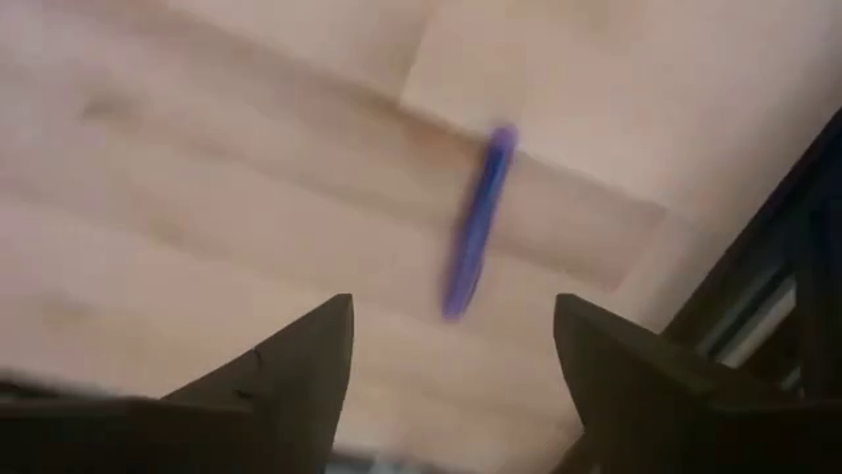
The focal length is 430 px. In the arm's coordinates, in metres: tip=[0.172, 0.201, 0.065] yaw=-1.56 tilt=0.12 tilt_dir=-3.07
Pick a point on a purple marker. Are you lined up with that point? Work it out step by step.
Purple marker: pixel (476, 224)
Spot straight below the gripper: (441, 190)
Error right in the image ≈ 0.017 m
Error up in the image ≈ -0.015 m
Image right, in the arm's axes = (cos(yaw), sin(yaw)) = (cos(-1.56), sin(-1.56)) = (0.011, -1.000)
Image up, in the arm's axes = (-sin(yaw), cos(yaw)) = (1.000, 0.011)
Move = error right · image right + error up · image up = 0.017 · (0.011, -1.000) + (-0.015) · (1.000, 0.011) = (-0.015, -0.017) m
Goal = tip + move = (0.172, 0.201) + (-0.015, -0.017) = (0.157, 0.184) m
Distance to move = √((-0.015)² + (-0.017)²) = 0.023 m
Lined up (within 0.02 m)? 0.023 ≥ 0.02, so no
